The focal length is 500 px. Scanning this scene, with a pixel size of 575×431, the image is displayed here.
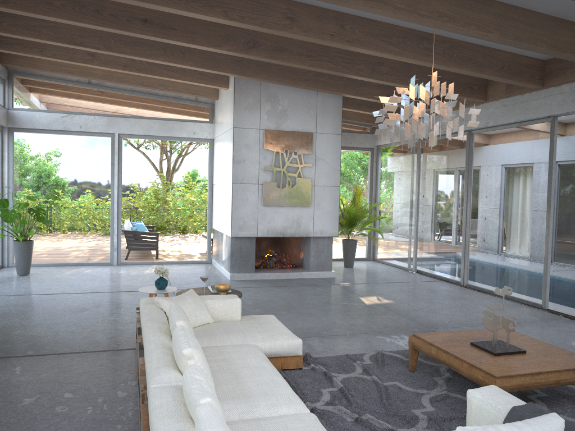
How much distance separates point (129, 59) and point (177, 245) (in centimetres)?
391

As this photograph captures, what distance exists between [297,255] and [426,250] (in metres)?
2.59

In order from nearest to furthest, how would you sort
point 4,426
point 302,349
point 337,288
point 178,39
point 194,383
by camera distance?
point 194,383 < point 4,426 < point 302,349 < point 178,39 < point 337,288

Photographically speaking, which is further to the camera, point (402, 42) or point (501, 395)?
point (402, 42)

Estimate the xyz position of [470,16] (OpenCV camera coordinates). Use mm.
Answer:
(1909, -2073, 5186)

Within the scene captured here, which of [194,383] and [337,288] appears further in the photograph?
[337,288]

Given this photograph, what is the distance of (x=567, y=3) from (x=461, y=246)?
465 centimetres

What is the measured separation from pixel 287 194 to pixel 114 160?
372 centimetres

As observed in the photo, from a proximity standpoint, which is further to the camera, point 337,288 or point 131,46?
point 337,288

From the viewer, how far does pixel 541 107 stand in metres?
7.04

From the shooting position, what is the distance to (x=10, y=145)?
9.51m

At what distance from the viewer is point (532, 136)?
737 cm

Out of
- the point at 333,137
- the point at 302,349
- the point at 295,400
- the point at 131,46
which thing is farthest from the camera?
the point at 333,137

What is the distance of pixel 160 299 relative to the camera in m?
4.46

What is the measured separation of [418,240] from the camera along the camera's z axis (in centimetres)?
1027

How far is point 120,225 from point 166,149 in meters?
1.83

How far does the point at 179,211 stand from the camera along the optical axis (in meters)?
10.6

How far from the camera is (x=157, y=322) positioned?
12.6 ft

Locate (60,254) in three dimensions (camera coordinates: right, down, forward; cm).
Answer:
(-451, 78, 991)

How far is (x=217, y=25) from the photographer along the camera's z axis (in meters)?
6.72

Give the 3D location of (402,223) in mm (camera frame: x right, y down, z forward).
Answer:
(2474, 163, 10677)

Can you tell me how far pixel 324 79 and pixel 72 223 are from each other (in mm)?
5712

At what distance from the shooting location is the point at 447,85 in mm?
7843
